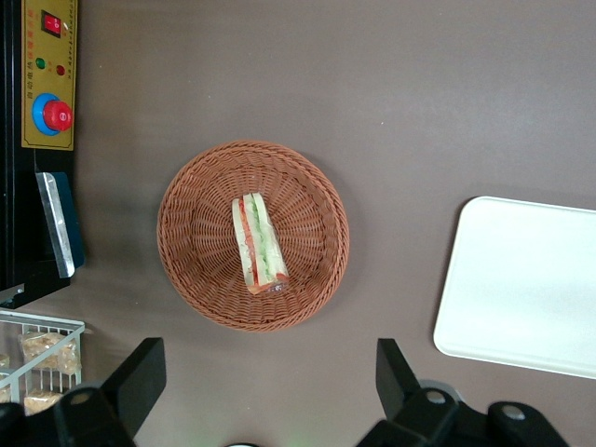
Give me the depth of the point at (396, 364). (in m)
0.124 m
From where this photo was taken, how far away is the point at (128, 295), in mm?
639 mm
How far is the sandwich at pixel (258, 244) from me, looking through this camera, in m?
0.500 m
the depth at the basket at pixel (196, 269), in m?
0.596 m
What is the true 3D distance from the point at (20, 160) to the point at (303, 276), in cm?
42.4 cm
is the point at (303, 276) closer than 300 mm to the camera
No
